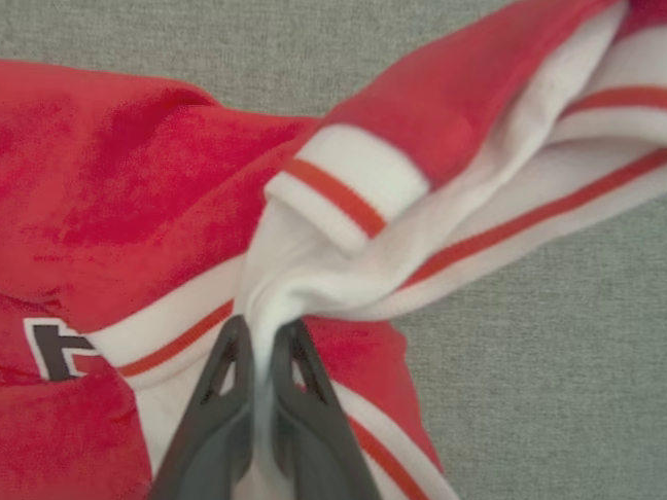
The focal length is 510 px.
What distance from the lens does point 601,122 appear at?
4.07 inches

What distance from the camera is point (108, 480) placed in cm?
13.4

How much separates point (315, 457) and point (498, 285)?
0.12 metres

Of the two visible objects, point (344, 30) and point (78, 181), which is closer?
point (78, 181)

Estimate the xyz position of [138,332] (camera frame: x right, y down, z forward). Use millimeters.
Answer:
(-51, 22, 128)

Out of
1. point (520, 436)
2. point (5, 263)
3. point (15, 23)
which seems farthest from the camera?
point (520, 436)

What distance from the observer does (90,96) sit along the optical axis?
0.13 metres

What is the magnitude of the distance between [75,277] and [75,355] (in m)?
0.03

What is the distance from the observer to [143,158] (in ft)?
0.46

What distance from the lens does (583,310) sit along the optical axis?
18.6 centimetres

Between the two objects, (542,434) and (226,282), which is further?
(542,434)

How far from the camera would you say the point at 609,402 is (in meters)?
0.18

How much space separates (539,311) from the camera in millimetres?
182

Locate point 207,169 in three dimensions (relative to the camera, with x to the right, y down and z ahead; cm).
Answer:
(-3.6, -2.3, 14.3)

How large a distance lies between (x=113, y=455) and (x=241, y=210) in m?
0.08

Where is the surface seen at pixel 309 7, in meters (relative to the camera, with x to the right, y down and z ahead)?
(-0.008, -0.080, 0.174)

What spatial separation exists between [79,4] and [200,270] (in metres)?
0.10

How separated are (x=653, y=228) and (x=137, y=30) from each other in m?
0.19

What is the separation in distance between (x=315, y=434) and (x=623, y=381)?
0.15 meters

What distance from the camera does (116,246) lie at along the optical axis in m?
0.13

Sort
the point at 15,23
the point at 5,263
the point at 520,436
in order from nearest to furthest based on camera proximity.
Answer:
the point at 5,263 → the point at 15,23 → the point at 520,436

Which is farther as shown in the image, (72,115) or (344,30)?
(344,30)

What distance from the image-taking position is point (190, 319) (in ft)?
0.43
